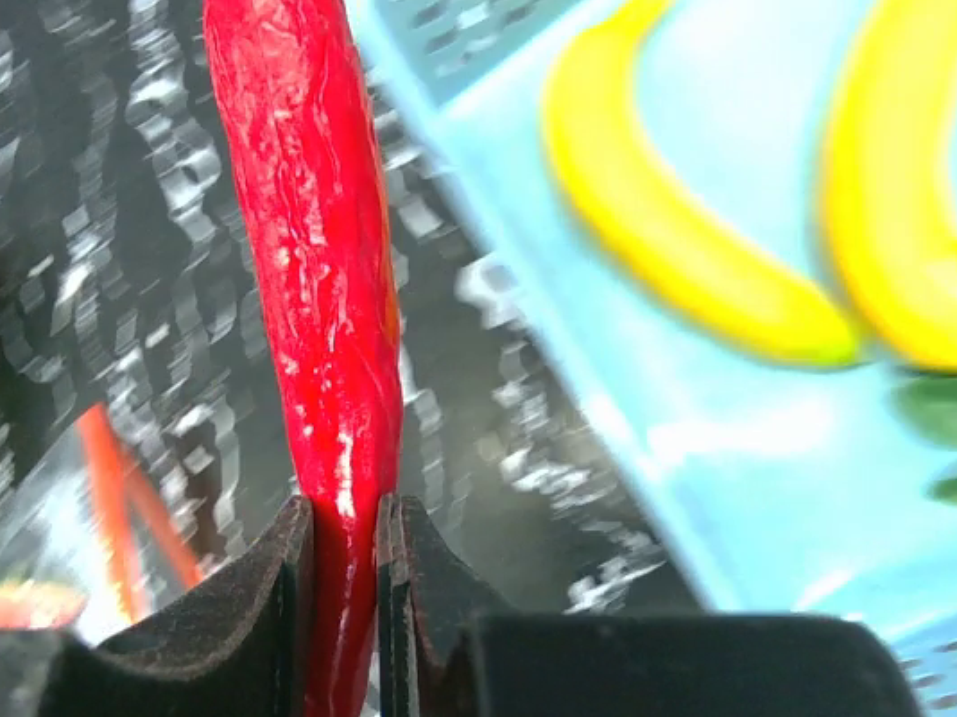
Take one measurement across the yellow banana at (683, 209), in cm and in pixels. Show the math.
Actual size ≈ 13.8 cm
Opposite edges: (586, 31), (764, 357)
Size in pixels = √((764 − 586)² + (357 − 31)²) = 371 px
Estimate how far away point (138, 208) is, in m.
0.364
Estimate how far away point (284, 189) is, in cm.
12.8
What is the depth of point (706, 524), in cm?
26.2
